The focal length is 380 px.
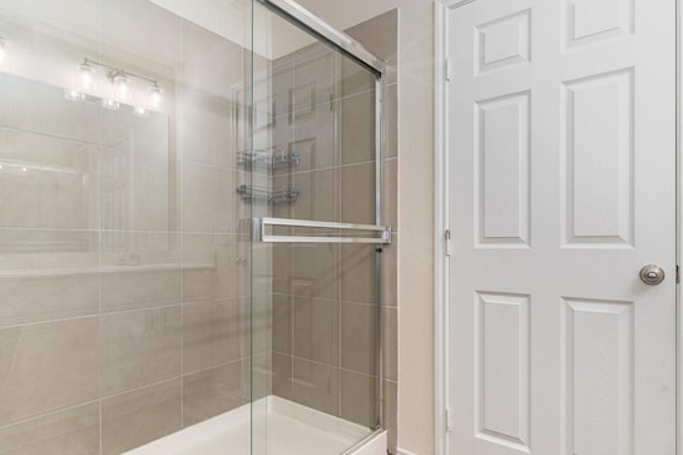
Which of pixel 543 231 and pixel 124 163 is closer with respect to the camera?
pixel 543 231

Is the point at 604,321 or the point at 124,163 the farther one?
the point at 124,163

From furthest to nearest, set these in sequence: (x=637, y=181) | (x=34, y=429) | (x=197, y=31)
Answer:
(x=197, y=31), (x=34, y=429), (x=637, y=181)

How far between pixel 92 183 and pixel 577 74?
195 centimetres

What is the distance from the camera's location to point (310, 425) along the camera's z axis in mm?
1721

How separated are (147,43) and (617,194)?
2028mm

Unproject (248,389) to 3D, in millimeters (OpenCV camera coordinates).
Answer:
(-385, 678, 1598)

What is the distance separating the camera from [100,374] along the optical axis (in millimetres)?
1672

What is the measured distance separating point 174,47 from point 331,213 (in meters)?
1.09

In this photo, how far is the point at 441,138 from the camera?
1.69m

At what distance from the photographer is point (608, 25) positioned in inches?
52.3

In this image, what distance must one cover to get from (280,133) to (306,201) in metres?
0.31

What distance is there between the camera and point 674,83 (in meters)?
1.21

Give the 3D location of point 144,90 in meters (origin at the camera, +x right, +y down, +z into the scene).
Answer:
(-0.89, -0.62, 1.81)

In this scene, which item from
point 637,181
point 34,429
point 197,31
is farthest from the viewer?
point 197,31

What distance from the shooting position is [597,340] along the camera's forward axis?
1.31m

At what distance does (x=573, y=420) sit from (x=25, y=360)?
2.07 metres

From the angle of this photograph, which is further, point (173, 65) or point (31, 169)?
point (173, 65)

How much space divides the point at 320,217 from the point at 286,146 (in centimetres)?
34

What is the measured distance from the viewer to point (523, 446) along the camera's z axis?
57.0 inches

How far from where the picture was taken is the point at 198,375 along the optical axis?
1.93 metres

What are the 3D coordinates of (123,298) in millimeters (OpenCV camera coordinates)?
(-975, 323, 1753)

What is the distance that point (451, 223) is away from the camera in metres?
1.66
